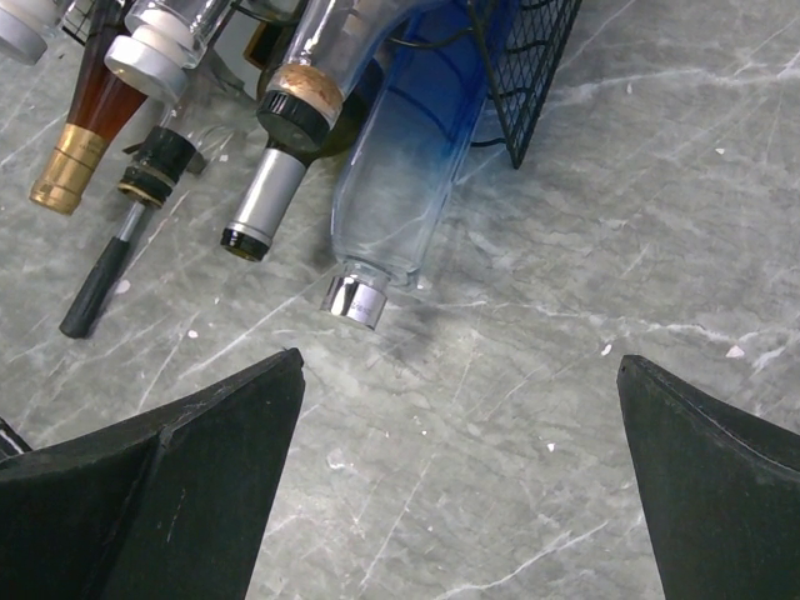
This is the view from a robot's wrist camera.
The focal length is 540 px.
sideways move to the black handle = Left by 295 millimetres.
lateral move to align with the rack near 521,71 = Right by 36 millimetres.
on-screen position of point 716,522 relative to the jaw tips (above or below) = Below.
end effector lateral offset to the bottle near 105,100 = Left by 275 millimetres.
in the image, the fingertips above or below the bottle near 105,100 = Below.
